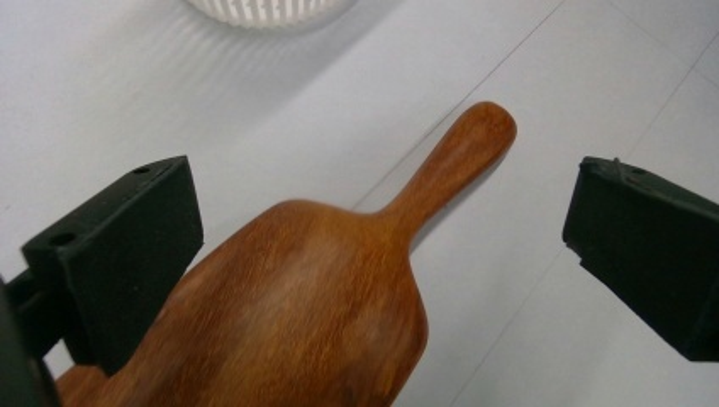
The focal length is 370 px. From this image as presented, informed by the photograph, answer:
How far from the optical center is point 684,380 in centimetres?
18.0

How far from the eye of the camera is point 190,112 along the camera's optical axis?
18.5 centimetres

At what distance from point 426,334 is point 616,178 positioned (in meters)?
0.089

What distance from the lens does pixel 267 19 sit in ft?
0.626

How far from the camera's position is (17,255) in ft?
0.510

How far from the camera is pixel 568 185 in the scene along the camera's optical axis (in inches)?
8.00

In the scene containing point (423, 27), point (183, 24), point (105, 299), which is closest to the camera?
point (105, 299)

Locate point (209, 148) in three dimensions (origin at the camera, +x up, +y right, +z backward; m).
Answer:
(0.027, -0.074, -0.182)

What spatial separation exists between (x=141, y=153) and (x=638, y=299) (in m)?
0.196

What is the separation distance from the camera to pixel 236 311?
0.119m

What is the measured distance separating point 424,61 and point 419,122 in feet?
0.133

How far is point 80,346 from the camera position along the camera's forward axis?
5.9 centimetres

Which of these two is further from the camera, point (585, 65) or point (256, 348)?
point (585, 65)

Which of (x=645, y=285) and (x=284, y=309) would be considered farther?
(x=284, y=309)

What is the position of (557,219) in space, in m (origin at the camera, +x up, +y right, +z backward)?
(-0.008, 0.106, -0.196)

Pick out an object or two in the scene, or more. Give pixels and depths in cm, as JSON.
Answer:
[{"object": "scoop", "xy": [314, 287], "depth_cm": 12.7}]

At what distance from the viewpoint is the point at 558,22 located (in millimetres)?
238

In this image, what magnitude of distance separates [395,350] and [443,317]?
51 millimetres
